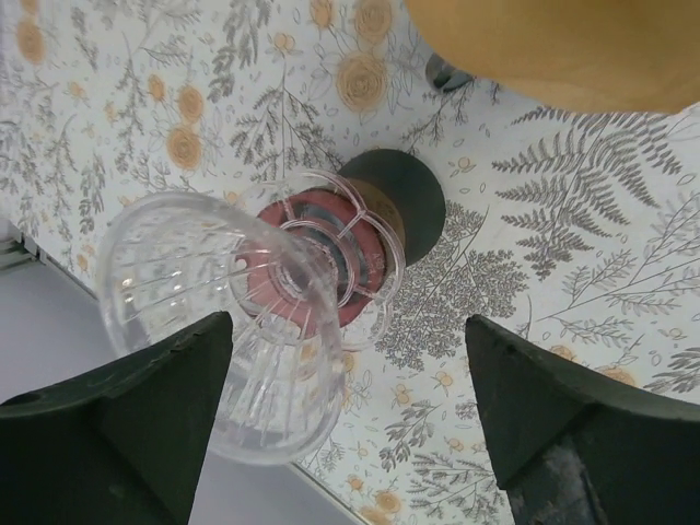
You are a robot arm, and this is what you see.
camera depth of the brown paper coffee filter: 118 mm.
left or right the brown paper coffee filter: Right.
